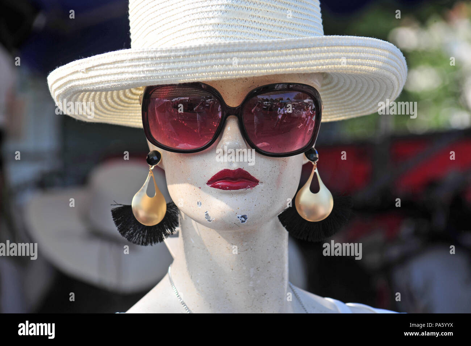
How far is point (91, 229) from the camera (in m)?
1.900
